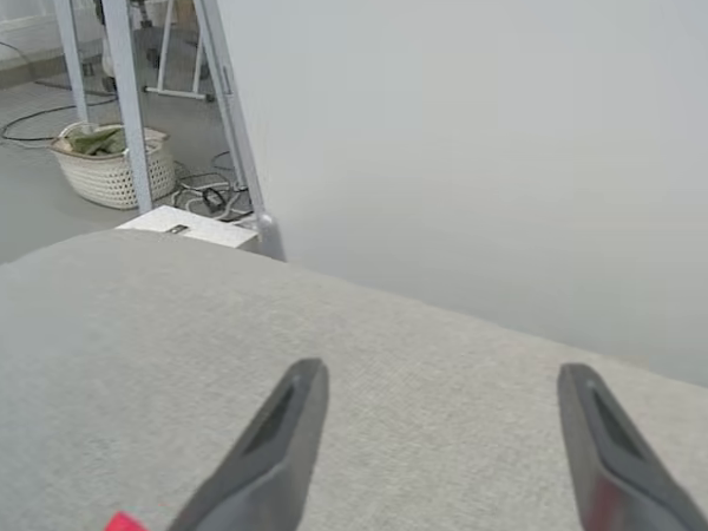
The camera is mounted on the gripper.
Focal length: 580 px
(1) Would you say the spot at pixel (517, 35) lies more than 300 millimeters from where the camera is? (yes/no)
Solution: Yes.
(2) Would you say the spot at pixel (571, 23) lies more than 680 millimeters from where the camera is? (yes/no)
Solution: No.
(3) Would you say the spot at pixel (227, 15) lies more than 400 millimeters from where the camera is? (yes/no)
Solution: Yes.
